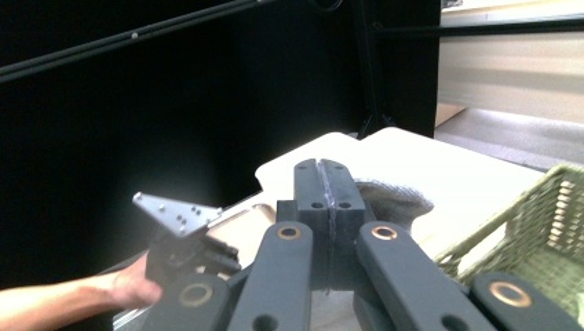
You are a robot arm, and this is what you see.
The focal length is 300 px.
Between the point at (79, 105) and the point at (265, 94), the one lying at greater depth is the point at (265, 94).
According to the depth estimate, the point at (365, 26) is 1.43 metres from the camera.
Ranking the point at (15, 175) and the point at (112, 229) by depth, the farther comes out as the point at (112, 229).
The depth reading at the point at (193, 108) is 1.27 metres.
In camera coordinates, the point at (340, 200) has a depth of 0.09 metres.
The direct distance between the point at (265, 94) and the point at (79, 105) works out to 0.74 metres.
